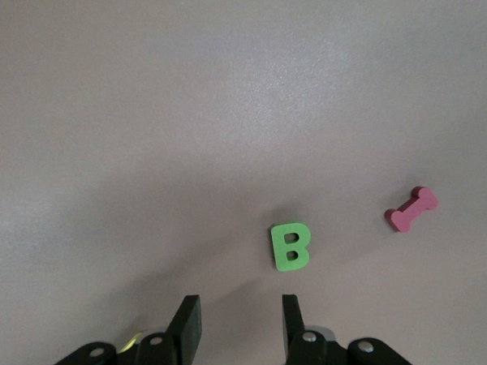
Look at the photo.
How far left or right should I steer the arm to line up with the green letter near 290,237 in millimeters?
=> 30 millimeters to the right
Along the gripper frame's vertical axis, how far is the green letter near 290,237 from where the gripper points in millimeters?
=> 28 millimeters up
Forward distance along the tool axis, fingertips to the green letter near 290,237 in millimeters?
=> About 44 millimeters
